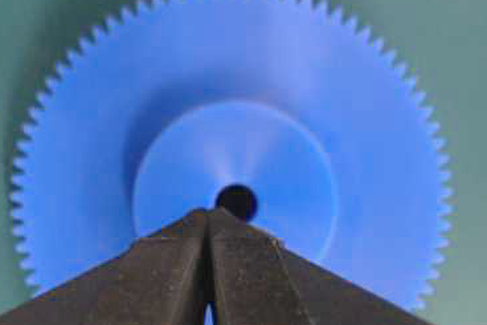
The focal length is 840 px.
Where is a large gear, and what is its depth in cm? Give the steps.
Position in the image: (351, 116)
Edges: (23, 133), (441, 150)
Size in the image = √((441 - 23)² + (150 - 133)²) = 418 px
True size ≈ 12.4 cm
Depth = focal length · true size / size in the image = 840 · 12.4 / 418 = 24.9 cm
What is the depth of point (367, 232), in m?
0.251
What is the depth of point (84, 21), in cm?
25.6
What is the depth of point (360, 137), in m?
0.251
